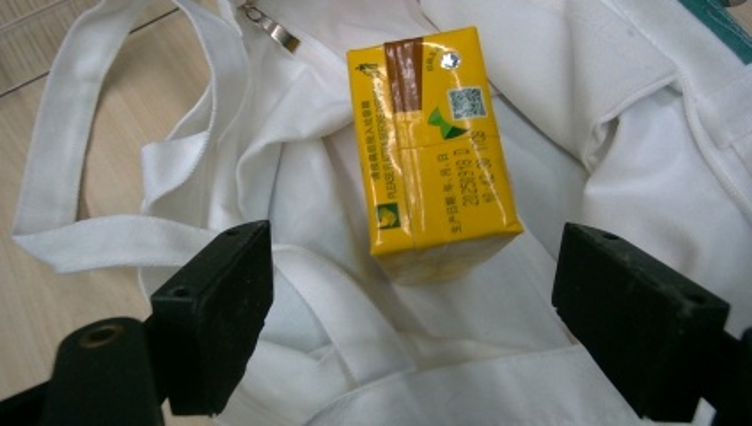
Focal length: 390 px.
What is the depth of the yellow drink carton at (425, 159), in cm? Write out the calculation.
True span ≈ 3.8 cm
Opposite edges: (363, 171), (499, 145)
Span in the image = √((499 − 363)² + (171 − 145)²) = 138 px
Depth = focal length × true span ÷ span in the image = 390 × 3.8 ÷ 138 = 10.7 cm
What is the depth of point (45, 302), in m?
0.197
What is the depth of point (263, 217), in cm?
20.3
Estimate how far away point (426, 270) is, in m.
0.146
